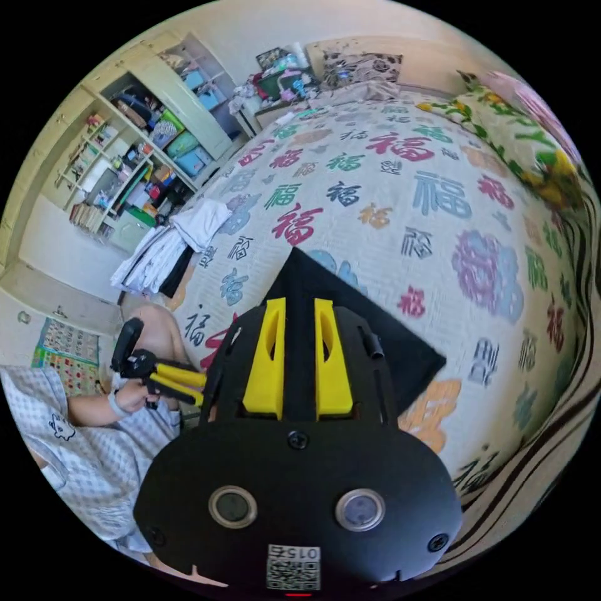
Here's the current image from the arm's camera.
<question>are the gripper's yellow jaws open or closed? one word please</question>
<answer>open</answer>
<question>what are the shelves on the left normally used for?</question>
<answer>they're used for storing and organizing things like books and household items.</answer>
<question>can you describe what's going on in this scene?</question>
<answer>it's a bedroom seen through a fisheye lens, with a big bed covered in a pale spread printed with colorful chinese characters. a black and yellow gripper reaches over a dark piece of cloth on the bed, and a person in checked clothes sits at the left holding another yellow and black device. behind them are shelves packed with assorted things.</answer>
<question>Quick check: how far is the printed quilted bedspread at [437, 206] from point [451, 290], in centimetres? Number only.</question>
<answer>19.5</answer>
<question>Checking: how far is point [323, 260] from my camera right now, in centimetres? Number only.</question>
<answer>32.4</answer>
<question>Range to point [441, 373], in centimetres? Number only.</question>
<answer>20.2</answer>
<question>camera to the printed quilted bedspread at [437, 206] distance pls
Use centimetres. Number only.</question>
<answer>26.6</answer>
